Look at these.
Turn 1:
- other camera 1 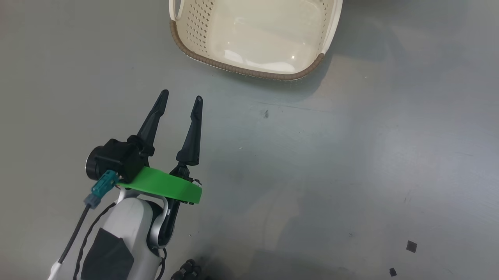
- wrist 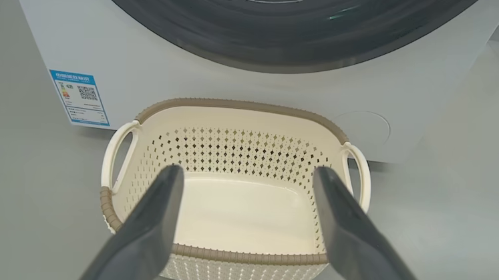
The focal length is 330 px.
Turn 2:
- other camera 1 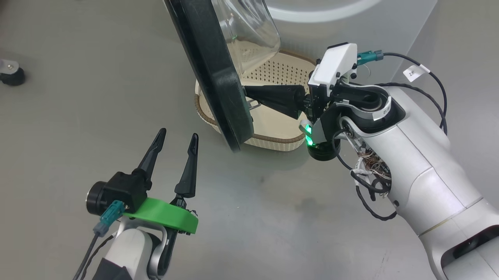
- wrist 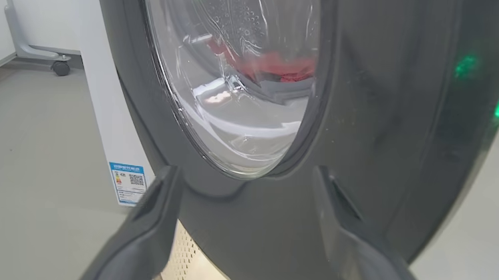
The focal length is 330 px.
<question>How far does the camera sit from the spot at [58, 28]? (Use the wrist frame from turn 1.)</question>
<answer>It's about 37.8 centimeters away.</answer>
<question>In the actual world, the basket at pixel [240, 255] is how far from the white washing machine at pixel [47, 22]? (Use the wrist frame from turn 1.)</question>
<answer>approx 33.9 centimeters</answer>
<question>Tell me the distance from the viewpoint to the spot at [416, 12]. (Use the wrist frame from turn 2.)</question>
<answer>Its depth is about 9.0 centimeters.</answer>
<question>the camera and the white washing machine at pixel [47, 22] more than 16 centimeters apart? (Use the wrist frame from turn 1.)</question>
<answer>Yes.</answer>
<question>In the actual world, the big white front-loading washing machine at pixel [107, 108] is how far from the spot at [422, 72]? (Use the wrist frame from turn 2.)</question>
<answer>approx 47.8 centimeters</answer>
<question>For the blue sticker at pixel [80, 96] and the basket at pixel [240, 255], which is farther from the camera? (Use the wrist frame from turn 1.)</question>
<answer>The blue sticker is further.</answer>
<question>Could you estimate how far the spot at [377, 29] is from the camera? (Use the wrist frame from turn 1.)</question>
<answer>Somewhere near 31.0 centimeters.</answer>
